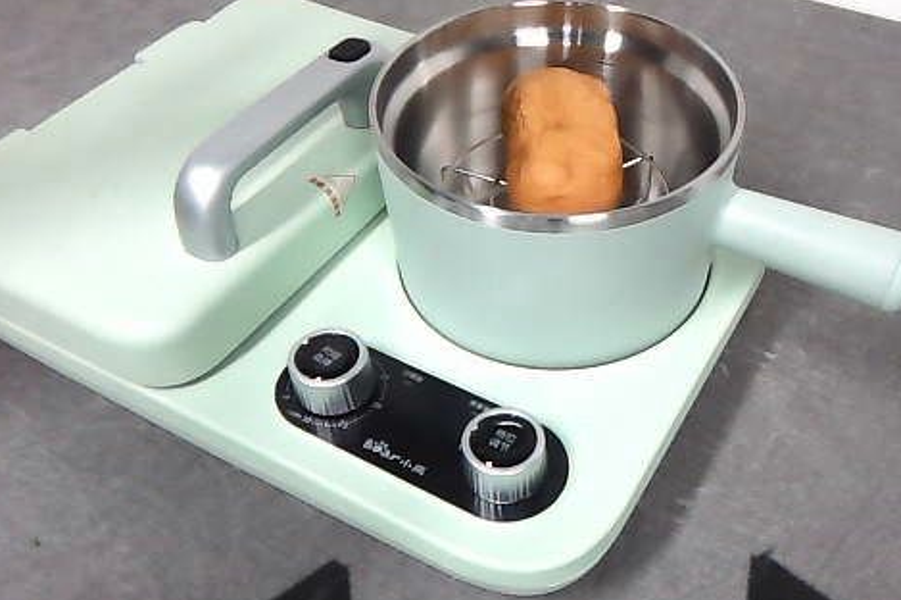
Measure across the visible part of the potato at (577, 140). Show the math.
Actual size ≈ 5.0 cm
Edge pixels: (506, 140), (621, 140)
Size in pixels = 621 − 506 = 115 px
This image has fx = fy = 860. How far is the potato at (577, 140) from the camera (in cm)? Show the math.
Distance = focal length × actual size / size in pixels = 860 × 5.0 / 115 = 37.4 cm
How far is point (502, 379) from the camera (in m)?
0.380
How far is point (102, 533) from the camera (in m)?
0.392
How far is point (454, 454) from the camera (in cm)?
35.0
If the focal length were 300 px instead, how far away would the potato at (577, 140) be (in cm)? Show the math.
Distance = focal length × actual size / size in pixels = 300 × 5.0 / 115 = 13.0 cm
